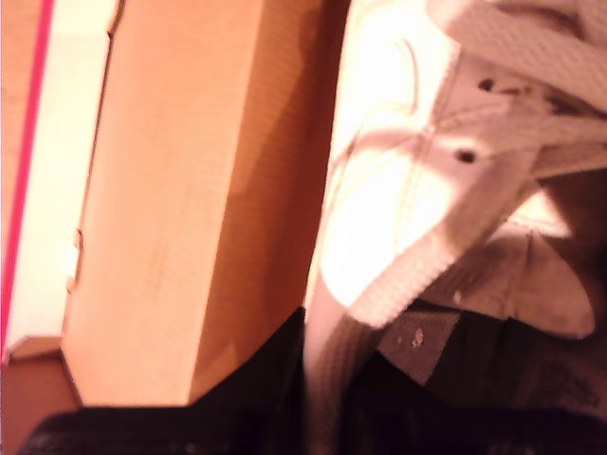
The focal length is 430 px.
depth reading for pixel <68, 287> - 311 millimetres
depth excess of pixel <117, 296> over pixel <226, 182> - 74 millimetres
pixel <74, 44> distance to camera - 291 millimetres
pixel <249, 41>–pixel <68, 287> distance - 244 millimetres
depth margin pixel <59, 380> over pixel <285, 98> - 123 millimetres
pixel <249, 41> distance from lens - 154 millimetres
